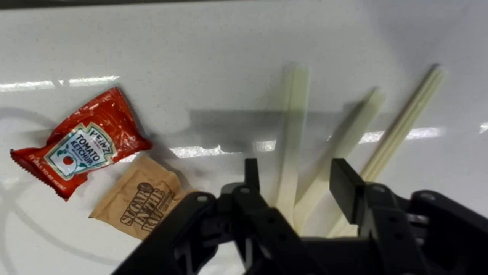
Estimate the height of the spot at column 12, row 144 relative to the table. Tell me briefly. Its height is 0.0 inches.
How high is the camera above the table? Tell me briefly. It's 6.1 inches up.
